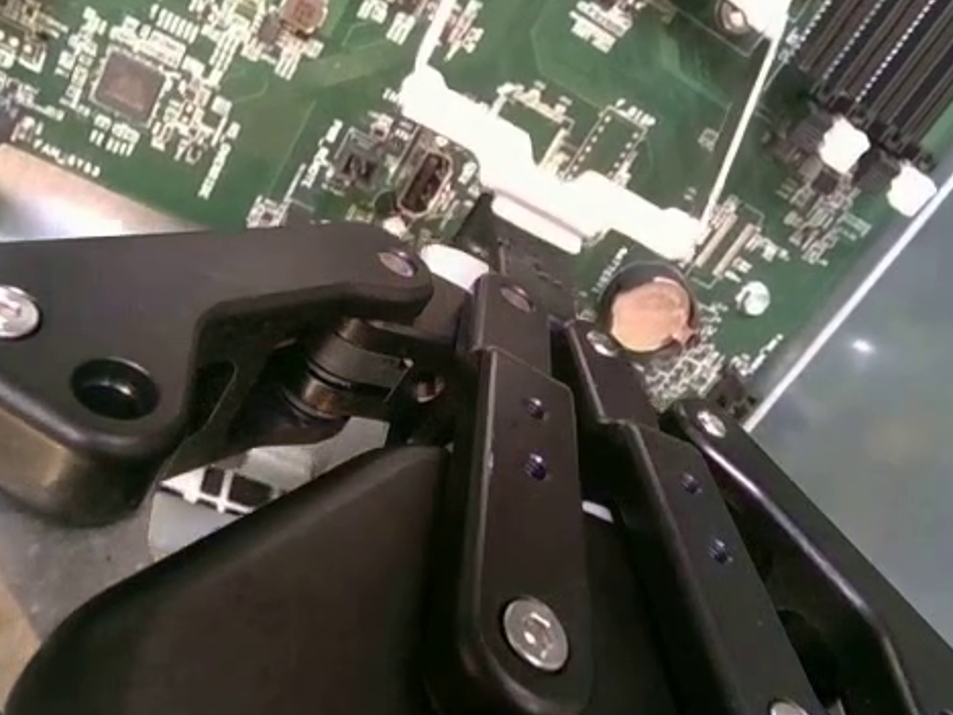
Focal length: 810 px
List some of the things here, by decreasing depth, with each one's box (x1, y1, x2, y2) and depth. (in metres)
black plastic connector: [707, 365, 760, 422]; 0.206 m
white plastic connector: [888, 163, 937, 218]; 0.169 m
black plastic connector: [853, 147, 900, 194]; 0.165 m
white plastic connector: [819, 116, 872, 175]; 0.161 m
black square chip: [92, 49, 165, 124]; 0.156 m
white plastic connector: [399, 67, 700, 261]; 0.139 m
white plastic connector: [419, 242, 491, 291]; 0.136 m

